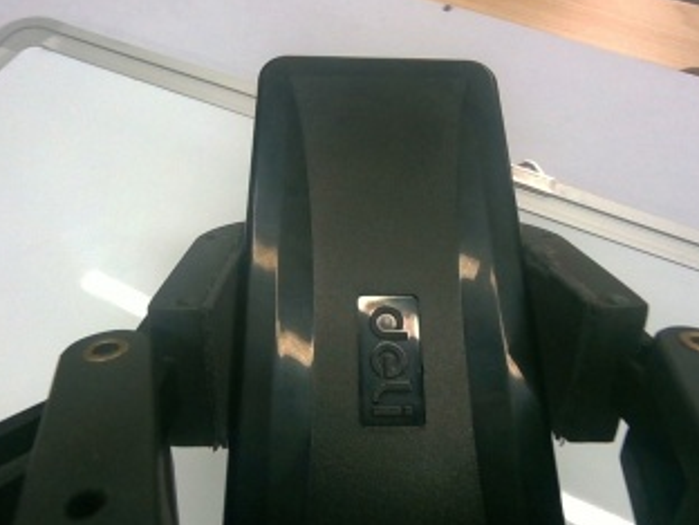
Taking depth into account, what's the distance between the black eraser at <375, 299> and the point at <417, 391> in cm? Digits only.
1.5
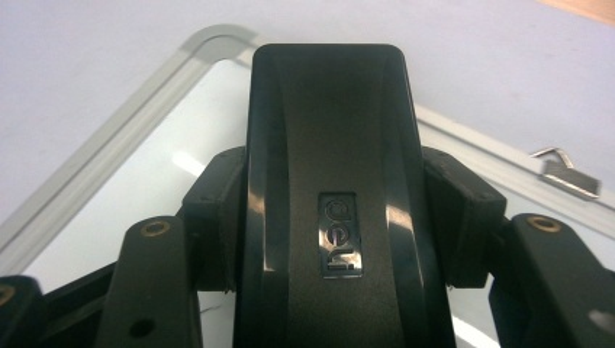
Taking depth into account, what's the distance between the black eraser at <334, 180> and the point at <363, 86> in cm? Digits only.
3.1
